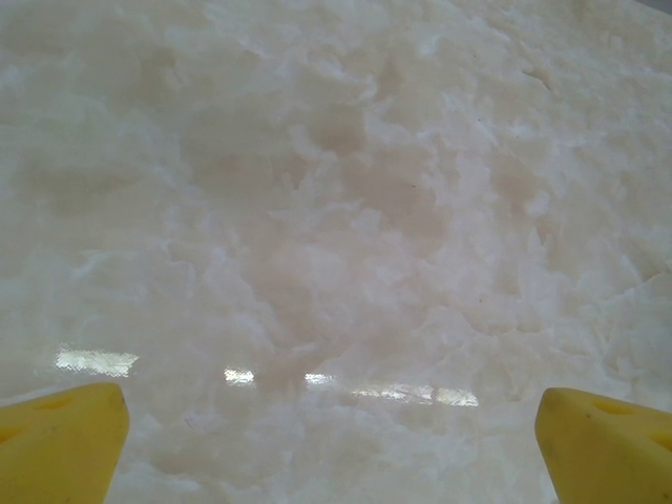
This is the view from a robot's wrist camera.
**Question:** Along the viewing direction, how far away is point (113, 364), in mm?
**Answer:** Point (113, 364) sits about 199 mm away.

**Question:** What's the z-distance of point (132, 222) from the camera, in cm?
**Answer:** Estimated at 21.4 cm.

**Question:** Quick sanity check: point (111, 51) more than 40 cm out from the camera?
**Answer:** No.

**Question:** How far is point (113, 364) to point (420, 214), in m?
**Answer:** Roughly 0.192 m.

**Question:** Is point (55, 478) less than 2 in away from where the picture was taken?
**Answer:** No.

